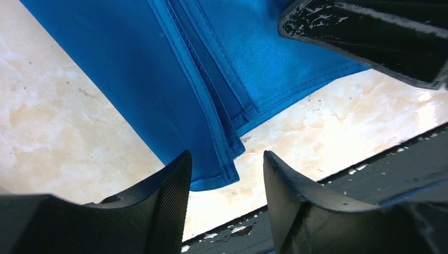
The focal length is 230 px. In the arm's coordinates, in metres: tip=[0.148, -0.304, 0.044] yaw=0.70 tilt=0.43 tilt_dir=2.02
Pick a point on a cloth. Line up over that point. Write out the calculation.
Cloth: pixel (190, 63)
Where the gripper would land: (227, 155)
Error right in the picture ~ -0.020 m
Error up in the picture ~ 0.056 m
Picture right, in the arm's axes = (cos(yaw), sin(yaw)) = (cos(0.70), sin(0.70)) = (0.765, 0.644)
Picture up, in the arm's axes = (-sin(yaw), cos(yaw)) = (-0.644, 0.765)
Move = error right * picture right + error up * picture up = -0.020 * (0.765, 0.644) + 0.056 * (-0.644, 0.765) = (-0.051, 0.030) m
New position = tip + move = (0.148, -0.304) + (-0.051, 0.030) = (0.097, -0.274) m
Length of the move = sqrt((-0.051)**2 + 0.030**2) = 0.059 m
Lined up already (within 0.02 m)? 0.059 >= 0.02, so no
